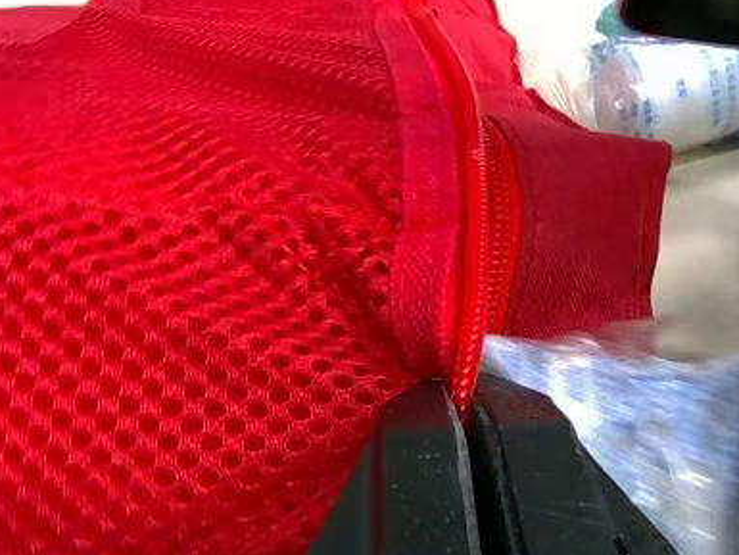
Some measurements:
Prompt: dist the zip at column 476, row 208 to the bottle at column 730, row 81 (mm)?
Response: 155 mm

Prompt: Which is closer to where the photo was taken from, the zip at column 476, row 208 or the bottle at column 730, row 81?
Response: the zip

Prompt: If you stretched a string from point column 283, row 123 straight to point column 624, row 77, how long would it be (mm)?
Response: 129 mm

Prompt: From the camera, how far is point column 283, row 123 (mm)?
Response: 150 mm

Prompt: How far is point column 624, row 77 from where the picture was taken (mm)?
Response: 233 mm

Prompt: Estimate, in the real 3D scene, the distance from point column 417, row 231 to point column 173, row 73. Answer in mm.
Response: 89 mm

Prompt: Is point column 104, row 327 at a shallower depth than point column 476, row 486? Write 1 for yes and 0 for no.
Response: 0

Prompt: What distance separates point column 71, row 77 from point column 104, row 327 (mm)?
Response: 84 mm

